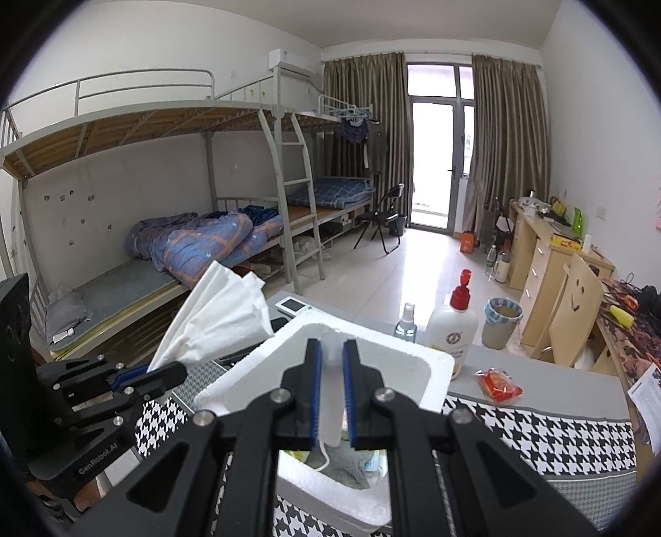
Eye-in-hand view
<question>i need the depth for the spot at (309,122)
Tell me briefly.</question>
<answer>Close to 230.4 centimeters.</answer>
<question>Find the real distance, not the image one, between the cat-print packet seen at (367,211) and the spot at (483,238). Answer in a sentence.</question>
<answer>This photo doesn't show any cat-print packet.</answer>
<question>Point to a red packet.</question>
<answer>(498,384)</answer>
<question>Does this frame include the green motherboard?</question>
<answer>no</answer>
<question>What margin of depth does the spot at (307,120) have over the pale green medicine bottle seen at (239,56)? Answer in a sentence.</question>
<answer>I don't see the pale green medicine bottle anywhere in the frame.</answer>
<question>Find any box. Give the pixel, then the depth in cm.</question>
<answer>(248,372), 21.0 centimeters</answer>
